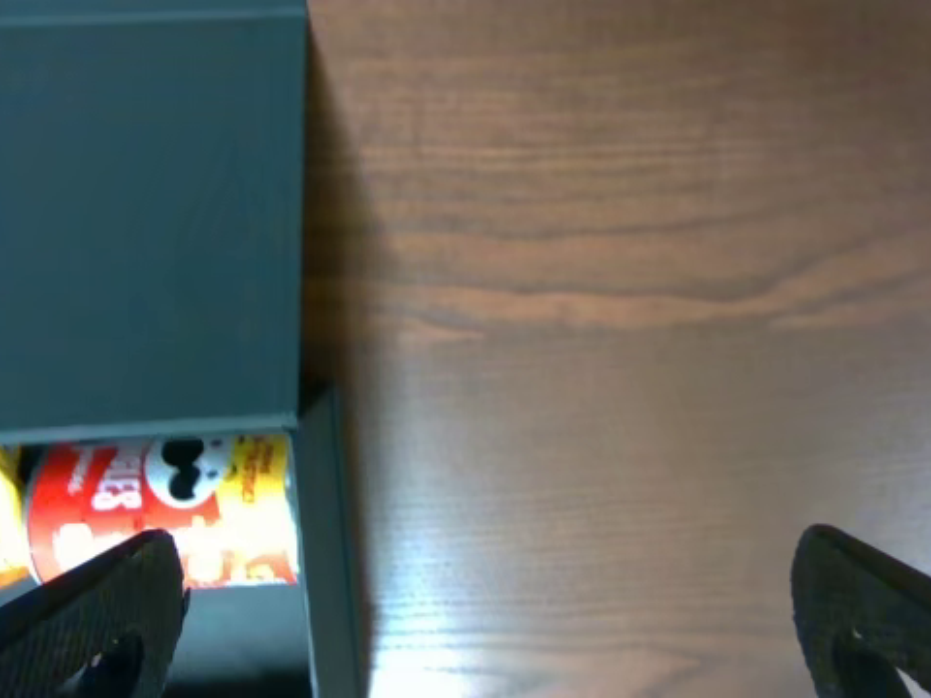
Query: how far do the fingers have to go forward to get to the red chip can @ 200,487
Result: 0.118 meters
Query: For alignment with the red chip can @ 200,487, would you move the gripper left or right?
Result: Left
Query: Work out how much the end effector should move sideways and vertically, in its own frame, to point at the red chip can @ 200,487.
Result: Left 0.104 meters; down 0.074 meters
